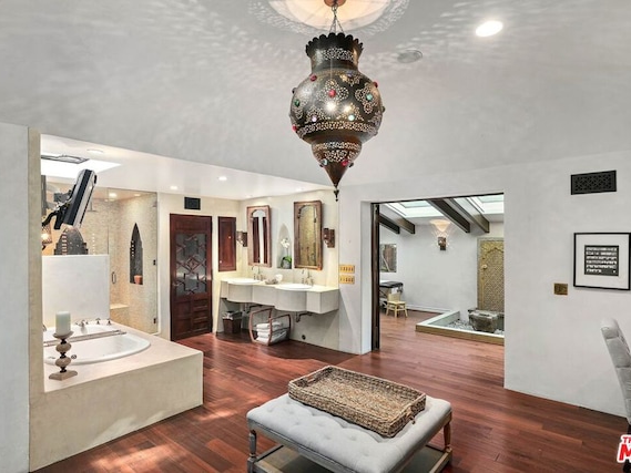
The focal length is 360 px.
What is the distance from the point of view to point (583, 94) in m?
2.76

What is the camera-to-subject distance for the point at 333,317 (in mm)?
5281

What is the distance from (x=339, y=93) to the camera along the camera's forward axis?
127 cm

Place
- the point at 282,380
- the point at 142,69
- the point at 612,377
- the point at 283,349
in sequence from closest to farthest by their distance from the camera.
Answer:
1. the point at 142,69
2. the point at 612,377
3. the point at 282,380
4. the point at 283,349

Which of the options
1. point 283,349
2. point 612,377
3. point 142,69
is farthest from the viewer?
point 283,349

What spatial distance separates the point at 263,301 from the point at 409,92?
3655 millimetres

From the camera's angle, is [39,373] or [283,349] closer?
[39,373]

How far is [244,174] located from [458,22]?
258 cm

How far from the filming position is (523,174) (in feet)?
12.2

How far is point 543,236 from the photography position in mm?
3602

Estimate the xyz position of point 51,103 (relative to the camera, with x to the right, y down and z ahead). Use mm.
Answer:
(-1725, -869, 2374)

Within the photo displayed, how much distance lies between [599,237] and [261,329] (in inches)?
172

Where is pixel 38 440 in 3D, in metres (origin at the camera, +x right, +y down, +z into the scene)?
(-1.93, 1.42, 2.52)

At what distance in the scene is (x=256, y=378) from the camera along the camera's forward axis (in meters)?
4.16

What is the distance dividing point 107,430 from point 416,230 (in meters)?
7.10

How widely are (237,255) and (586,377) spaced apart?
520 centimetres

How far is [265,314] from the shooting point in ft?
20.5

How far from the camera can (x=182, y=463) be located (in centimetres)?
258

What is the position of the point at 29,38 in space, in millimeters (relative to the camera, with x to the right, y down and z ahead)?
(-1511, -1048, 1919)

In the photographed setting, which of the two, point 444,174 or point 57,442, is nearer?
point 57,442

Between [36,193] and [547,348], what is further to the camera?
[547,348]

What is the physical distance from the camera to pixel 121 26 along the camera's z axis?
6.45 ft

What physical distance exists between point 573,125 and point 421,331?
4167mm
